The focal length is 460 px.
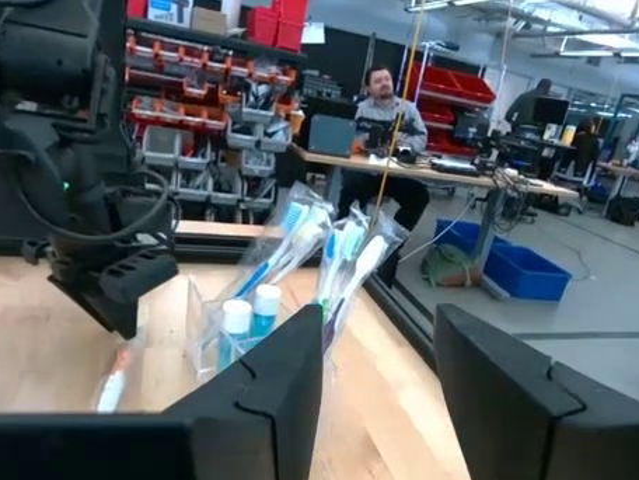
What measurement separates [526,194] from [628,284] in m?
1.747

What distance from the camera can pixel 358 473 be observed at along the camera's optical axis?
34.8 centimetres

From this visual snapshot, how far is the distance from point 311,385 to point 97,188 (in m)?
0.357

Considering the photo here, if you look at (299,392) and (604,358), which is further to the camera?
(604,358)

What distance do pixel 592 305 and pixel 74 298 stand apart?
3433 mm

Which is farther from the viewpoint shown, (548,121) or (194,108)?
(548,121)

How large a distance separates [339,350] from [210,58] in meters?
1.902

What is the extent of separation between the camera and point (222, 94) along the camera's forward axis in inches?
85.03

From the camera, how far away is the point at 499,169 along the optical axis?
115.11 inches

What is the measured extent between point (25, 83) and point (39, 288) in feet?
0.901

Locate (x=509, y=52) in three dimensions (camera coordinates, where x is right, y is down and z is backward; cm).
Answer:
(219.2, -215.8, -514.8)

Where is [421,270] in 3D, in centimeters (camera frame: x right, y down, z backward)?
(72.2, 21.4, -318.9)

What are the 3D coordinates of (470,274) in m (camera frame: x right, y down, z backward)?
(1.018, 0.232, -3.022)

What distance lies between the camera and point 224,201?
2.255 metres

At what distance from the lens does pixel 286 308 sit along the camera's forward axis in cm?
58.5

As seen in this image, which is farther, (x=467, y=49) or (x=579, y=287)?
(x=467, y=49)

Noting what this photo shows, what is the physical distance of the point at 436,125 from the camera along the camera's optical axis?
4.562 meters

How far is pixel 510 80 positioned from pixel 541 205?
2.754 m

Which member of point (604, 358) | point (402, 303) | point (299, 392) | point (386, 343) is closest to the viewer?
point (299, 392)

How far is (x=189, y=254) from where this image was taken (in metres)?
0.656

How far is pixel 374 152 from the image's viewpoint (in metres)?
2.547

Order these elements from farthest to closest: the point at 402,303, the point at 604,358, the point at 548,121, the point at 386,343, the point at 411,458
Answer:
the point at 548,121 → the point at 604,358 → the point at 402,303 → the point at 386,343 → the point at 411,458

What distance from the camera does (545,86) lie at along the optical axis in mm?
5086
